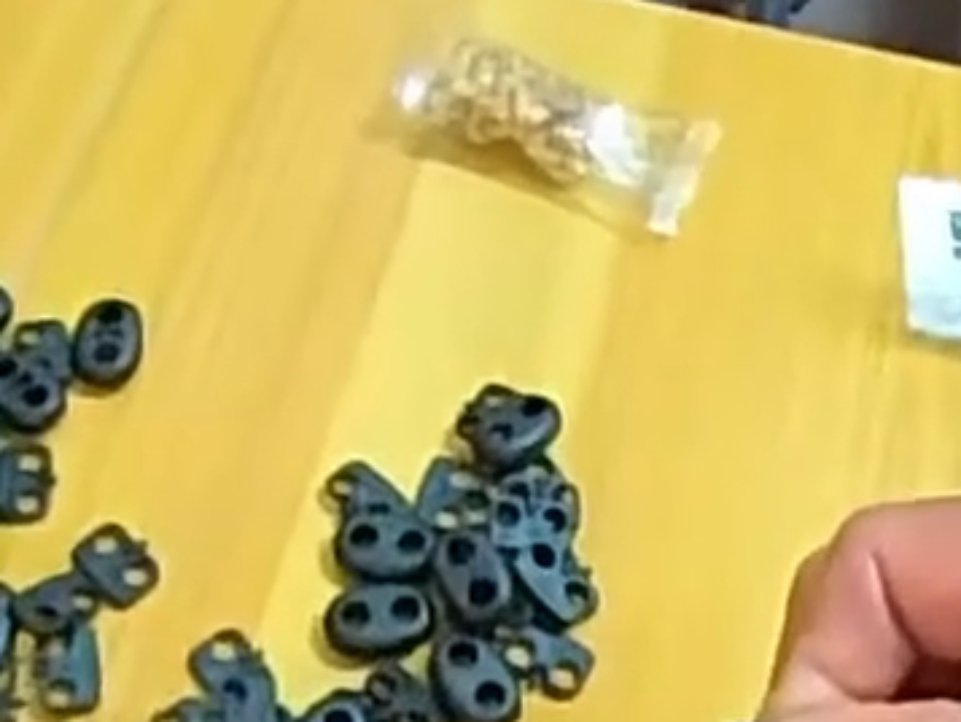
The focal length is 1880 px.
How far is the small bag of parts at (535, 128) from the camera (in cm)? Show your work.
Edge pixels: (400, 78), (699, 192)
Physical span ≈ 8.0 cm
Apparent span = √((699 - 400)² + (192 - 78)²) = 320 px
Depth = focal length × physical span / apparent span = 1880 × 8.0 / 320 = 47.0 cm
